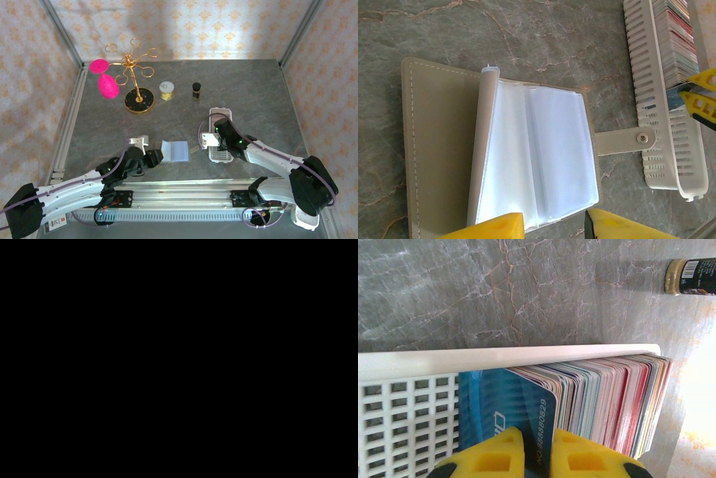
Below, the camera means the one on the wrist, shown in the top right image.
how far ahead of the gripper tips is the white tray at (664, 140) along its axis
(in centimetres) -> 16.9
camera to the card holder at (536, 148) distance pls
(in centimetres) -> 17.8
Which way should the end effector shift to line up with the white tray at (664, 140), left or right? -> right
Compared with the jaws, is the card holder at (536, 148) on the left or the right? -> left
